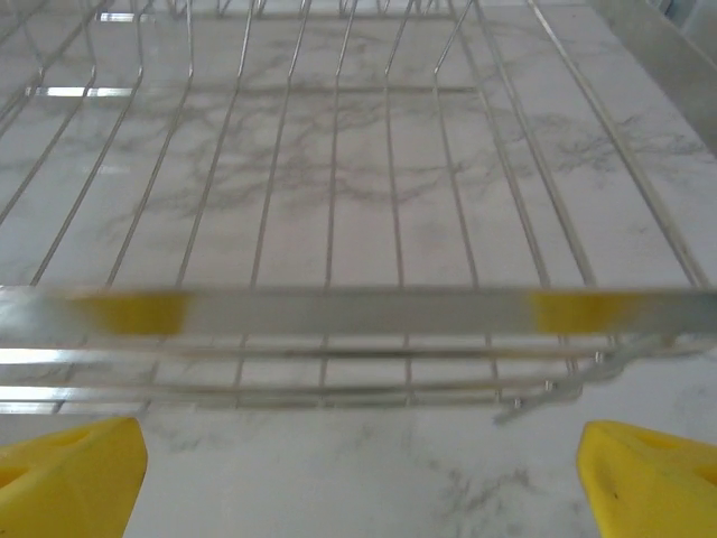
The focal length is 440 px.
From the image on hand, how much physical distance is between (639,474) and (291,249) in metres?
0.18

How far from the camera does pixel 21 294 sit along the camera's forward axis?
0.231ft

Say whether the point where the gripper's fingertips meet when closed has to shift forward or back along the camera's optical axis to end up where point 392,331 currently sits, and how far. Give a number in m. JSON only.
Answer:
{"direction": "back", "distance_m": 0.018}

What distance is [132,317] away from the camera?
2.86 inches

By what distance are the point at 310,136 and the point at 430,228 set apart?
0.11 meters

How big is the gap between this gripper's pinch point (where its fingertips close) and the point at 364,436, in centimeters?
7.7

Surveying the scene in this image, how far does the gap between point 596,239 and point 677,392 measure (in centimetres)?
8.4

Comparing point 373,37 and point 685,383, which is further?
point 373,37

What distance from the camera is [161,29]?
37.1cm

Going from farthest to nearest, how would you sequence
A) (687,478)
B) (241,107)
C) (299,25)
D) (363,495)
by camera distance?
(299,25) > (241,107) > (363,495) > (687,478)

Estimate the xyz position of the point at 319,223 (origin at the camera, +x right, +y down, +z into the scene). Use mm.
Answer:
(-20, -26, 235)

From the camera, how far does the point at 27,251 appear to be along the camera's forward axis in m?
0.22

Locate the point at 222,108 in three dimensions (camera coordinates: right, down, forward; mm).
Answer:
(-94, -113, 302)

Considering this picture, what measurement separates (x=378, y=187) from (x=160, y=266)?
0.12 metres

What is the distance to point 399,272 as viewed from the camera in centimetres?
21.1

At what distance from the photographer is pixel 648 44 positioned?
14.2 centimetres

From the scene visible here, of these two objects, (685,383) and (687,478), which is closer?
(687,478)

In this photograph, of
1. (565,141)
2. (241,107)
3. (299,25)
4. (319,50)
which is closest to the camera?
(565,141)

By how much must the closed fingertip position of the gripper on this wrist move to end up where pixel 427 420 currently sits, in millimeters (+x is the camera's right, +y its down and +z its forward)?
(26, 21, 77)

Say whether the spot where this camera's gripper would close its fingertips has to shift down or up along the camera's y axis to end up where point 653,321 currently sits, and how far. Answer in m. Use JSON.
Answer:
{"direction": "up", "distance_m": 0.028}

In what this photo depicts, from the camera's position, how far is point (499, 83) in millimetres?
325

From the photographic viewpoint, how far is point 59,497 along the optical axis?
0.07 m

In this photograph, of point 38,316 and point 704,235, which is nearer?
point 38,316

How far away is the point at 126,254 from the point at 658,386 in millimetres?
249

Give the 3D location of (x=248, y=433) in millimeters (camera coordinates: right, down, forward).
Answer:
(-42, 61, 166)

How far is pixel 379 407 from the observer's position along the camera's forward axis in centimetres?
17.3

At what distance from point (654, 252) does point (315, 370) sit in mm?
182
